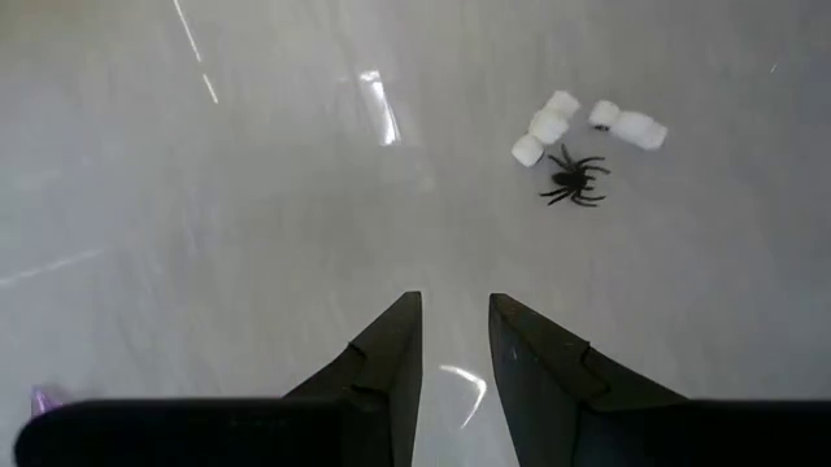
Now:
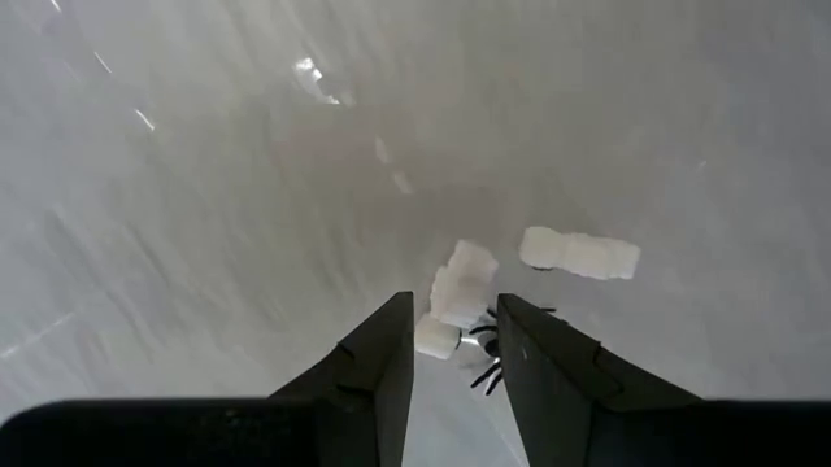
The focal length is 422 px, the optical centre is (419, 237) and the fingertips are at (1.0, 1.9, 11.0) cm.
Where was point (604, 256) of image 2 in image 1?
[644, 125]
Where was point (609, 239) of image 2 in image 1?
[649, 119]
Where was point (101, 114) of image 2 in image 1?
out of view
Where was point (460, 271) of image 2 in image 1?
[555, 103]
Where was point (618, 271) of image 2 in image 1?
[652, 139]
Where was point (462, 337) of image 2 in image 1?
[544, 155]
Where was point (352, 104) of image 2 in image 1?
out of view
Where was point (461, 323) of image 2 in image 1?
[548, 137]
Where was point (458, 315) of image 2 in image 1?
[547, 130]
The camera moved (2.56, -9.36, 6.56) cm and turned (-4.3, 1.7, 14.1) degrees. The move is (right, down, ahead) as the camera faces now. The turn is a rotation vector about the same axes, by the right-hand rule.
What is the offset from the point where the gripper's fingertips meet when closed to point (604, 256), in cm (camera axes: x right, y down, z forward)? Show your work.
In image 1: (644, 125)
Lens distortion: small
With the camera's turn undone = (644, 125) rotated by (4.3, -1.7, -14.1) degrees = (596, 41)
Disparity in y = 41 − 256 = -215 px
Pixels from centre = 41 − 237 = -196 px
Depth = (focal length × move down − pixels from centre × move ahead) / disparity = (422 × (-9.36) − (-196) × 6.56) / (-215) = (-3949.92 − (-1285.76)) / (-215) = -2664.16 / (-215) = 12.4 cm
Right of the camera = (x − centre x) × depth / focal length = (604 − 419) × 12.4 / 422 = 5.4 cm
Down from the camera = (y − centre y) × depth / focal length = (256 − 237) × 12.4 / 422 = 0.6 cm
From the fingertips = (right, down, depth) − fingertips = (5.4, 0.6, 12.4) − (1.0, 1.9, 11.0) = (4.4, -1.3, 1.4) cm
Between the fingers? no
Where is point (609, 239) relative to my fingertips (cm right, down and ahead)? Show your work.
In image 1: (649, 119)
Lens distortion: small
With the camera's turn undone = (649, 119) rotated by (4.3, -1.7, -14.1) degrees = (600, 34)
Disparity in y = 34 − 239 = -205 px
Pixels from centre = 34 − 237 = -203 px
Depth = (focal length × move down − pixels from centre × move ahead) / disparity = (422 × (-9.36) − (-203) × 6.56) / (-205) = (-3949.92 − (-1331.68)) / (-205) = -2618.24 / (-205) = 12.8 cm
Right of the camera = (x − centre x) × depth / focal length = (609 − 419) × 12.8 / 422 = 5.8 cm
Down from the camera = (y − centre y) × depth / focal length = (239 − 237) × 12.8 / 422 = 0.1 cm
From the fingertips = (right, down, depth) − fingertips = (5.8, 0.1, 12.8) − (1.0, 1.9, 11.0) = (4.8, -1.8, 1.8) cm
Between the fingers? no
